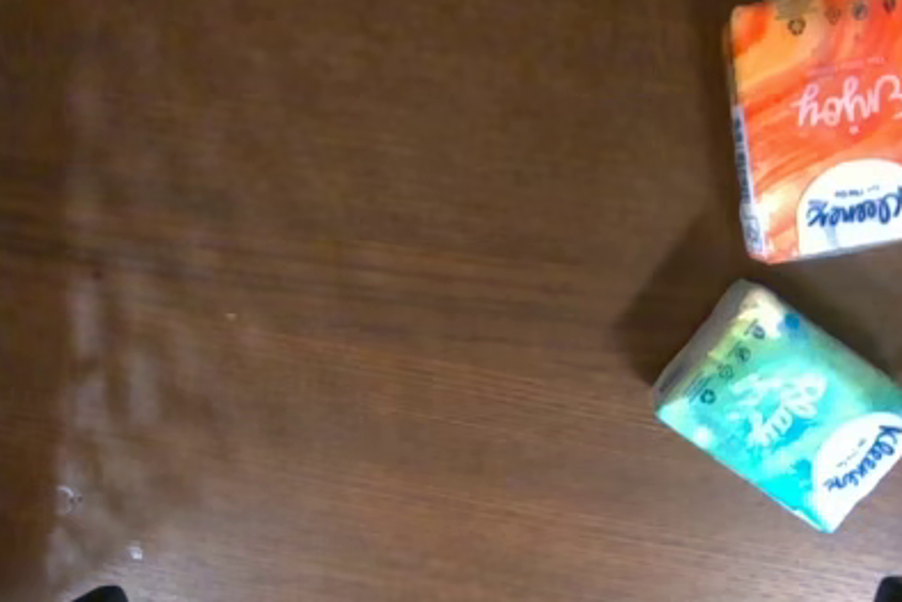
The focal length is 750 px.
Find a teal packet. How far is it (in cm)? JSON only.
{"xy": [768, 394], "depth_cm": 23.5}
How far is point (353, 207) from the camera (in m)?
0.259
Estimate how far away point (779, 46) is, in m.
0.211
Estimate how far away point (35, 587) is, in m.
0.307
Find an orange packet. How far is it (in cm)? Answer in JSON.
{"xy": [829, 46], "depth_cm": 20.9}
